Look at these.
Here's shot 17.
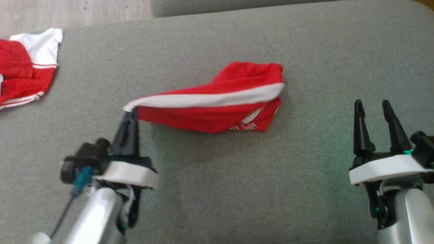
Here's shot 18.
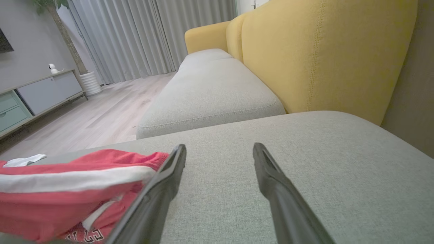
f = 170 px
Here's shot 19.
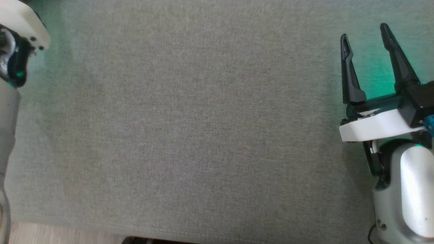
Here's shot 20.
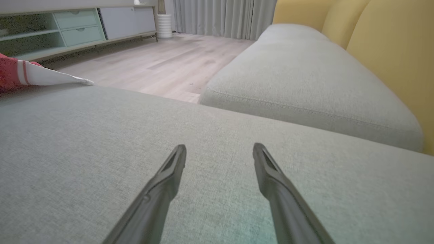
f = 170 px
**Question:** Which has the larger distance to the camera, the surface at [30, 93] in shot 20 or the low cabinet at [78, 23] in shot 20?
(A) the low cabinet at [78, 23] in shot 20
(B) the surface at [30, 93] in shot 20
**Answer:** (A) the low cabinet at [78, 23] in shot 20

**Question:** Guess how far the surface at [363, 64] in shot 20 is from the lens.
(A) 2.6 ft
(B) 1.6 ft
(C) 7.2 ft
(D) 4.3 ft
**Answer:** (A) 2.6 ft

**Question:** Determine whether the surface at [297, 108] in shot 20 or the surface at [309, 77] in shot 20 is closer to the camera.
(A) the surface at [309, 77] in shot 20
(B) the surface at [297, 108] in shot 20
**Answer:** (B) the surface at [297, 108] in shot 20

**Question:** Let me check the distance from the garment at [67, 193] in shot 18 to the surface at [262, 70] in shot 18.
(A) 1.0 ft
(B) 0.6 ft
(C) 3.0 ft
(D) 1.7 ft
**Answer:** (C) 3.0 ft

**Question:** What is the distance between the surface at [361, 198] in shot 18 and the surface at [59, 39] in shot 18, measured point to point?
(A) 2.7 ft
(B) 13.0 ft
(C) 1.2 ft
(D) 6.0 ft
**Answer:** (B) 13.0 ft

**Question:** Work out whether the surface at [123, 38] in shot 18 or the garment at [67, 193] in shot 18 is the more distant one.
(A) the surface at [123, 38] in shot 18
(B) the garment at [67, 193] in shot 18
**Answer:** (A) the surface at [123, 38] in shot 18

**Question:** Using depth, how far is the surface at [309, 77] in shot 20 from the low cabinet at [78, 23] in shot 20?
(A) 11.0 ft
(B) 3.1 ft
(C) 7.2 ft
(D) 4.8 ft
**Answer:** (C) 7.2 ft

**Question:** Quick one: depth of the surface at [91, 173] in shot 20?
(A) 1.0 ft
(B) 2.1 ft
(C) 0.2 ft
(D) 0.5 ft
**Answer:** (D) 0.5 ft

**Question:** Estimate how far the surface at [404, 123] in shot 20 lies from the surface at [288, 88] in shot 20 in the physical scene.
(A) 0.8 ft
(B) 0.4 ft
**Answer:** (A) 0.8 ft

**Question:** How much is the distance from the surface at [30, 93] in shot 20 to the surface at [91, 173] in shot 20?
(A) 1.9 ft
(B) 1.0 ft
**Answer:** (B) 1.0 ft

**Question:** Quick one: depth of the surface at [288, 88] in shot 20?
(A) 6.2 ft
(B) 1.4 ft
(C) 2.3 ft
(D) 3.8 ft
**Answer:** (B) 1.4 ft

